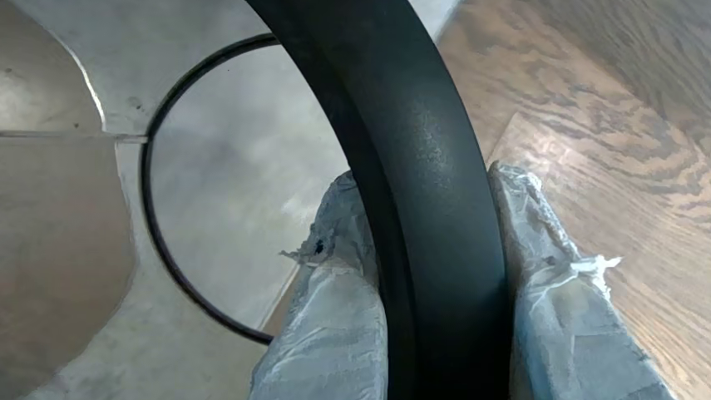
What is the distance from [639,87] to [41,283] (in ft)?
2.441

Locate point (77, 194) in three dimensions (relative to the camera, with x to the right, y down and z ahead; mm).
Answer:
(-304, -6, 608)

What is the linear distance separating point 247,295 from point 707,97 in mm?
630

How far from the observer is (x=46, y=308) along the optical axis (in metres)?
0.602

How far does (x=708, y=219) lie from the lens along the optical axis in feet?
2.132

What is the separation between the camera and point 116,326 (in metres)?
0.612

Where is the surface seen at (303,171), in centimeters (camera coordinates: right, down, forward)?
(-6.1, -3.3, 64.1)

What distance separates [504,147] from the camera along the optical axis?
64.9 centimetres

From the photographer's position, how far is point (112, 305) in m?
0.613

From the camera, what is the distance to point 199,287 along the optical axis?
0.623 meters

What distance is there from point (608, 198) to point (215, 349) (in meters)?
0.504

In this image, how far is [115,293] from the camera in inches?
24.18

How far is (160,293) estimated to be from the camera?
24.42 inches

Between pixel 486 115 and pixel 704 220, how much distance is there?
0.313 meters

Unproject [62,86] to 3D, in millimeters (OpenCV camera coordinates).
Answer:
(-323, -126, 616)

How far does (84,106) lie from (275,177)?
22.5cm

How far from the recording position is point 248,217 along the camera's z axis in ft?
2.064

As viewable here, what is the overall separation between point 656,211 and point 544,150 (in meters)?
0.162
